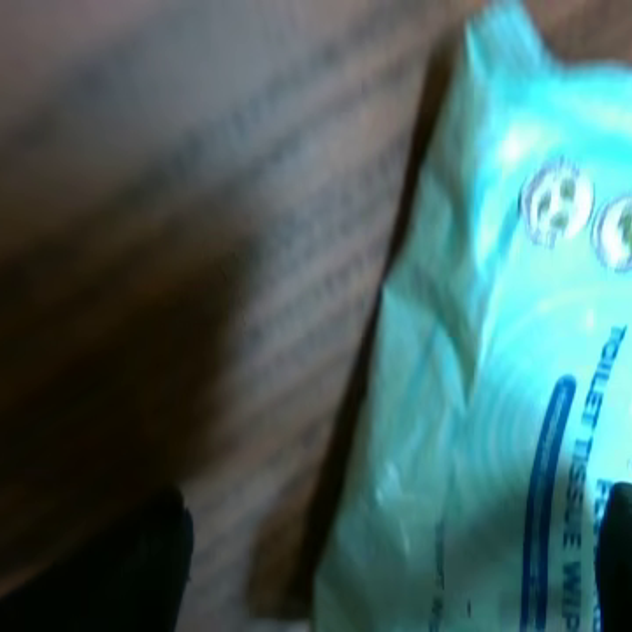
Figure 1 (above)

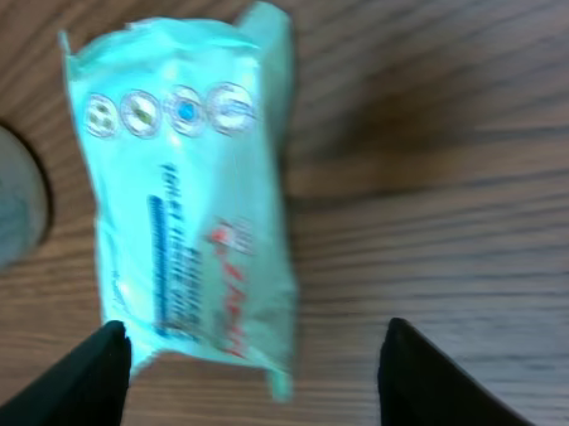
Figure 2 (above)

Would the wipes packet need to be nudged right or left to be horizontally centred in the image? right
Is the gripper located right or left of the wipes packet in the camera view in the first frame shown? left
